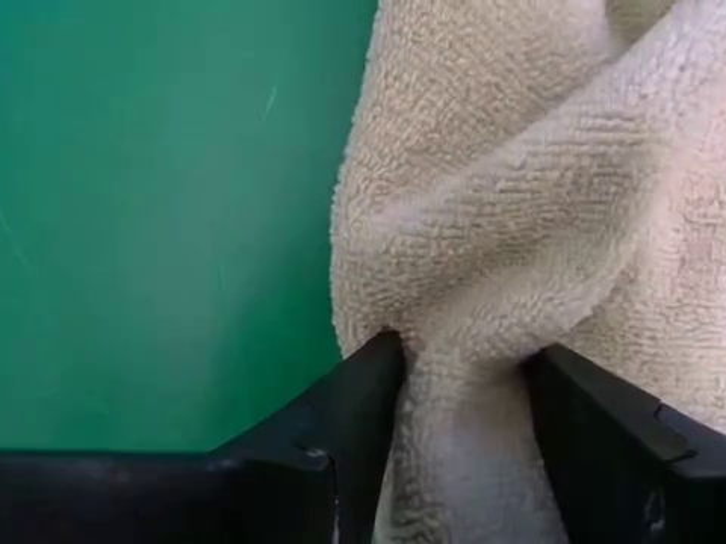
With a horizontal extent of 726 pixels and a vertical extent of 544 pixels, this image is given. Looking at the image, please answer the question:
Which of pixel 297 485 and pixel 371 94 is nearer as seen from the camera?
pixel 297 485

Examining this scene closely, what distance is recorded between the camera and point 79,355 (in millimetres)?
104

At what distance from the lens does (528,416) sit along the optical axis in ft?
0.328

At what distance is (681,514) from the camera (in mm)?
50

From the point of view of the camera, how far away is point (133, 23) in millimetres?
107

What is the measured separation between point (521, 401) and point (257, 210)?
70 millimetres

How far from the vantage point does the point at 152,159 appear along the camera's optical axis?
0.107 m

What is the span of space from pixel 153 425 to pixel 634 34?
14.1 cm

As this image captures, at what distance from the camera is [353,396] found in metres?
0.076

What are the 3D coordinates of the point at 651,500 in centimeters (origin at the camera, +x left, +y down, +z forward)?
(-3.4, 2.7, 5.5)

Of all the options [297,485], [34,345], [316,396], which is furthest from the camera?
[34,345]

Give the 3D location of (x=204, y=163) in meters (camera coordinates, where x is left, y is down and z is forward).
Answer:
(0.034, -0.023, 0.108)

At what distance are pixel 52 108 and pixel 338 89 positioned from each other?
0.059 m

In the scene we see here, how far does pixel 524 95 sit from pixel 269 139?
58 mm

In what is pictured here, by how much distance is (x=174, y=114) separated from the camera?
4.25 inches

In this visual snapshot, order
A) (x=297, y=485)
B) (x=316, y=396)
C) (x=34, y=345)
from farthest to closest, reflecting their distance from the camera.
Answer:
1. (x=34, y=345)
2. (x=316, y=396)
3. (x=297, y=485)

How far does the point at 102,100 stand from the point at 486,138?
8.2 centimetres

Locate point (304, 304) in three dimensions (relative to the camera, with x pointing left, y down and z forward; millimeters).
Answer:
(13, 7, 110)

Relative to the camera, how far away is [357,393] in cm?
7.7

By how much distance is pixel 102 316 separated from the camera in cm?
10.5

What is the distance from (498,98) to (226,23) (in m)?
0.062
